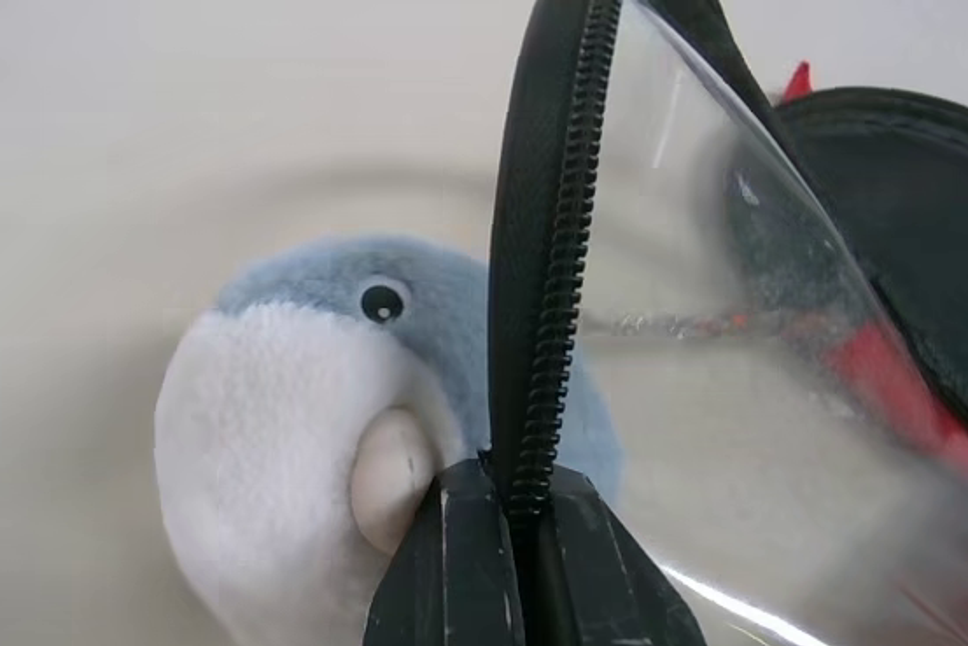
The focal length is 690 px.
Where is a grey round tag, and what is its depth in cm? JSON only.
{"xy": [303, 501], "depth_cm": 9.3}
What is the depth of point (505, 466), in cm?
8.0
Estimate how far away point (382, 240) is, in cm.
11.2
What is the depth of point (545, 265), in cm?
7.2
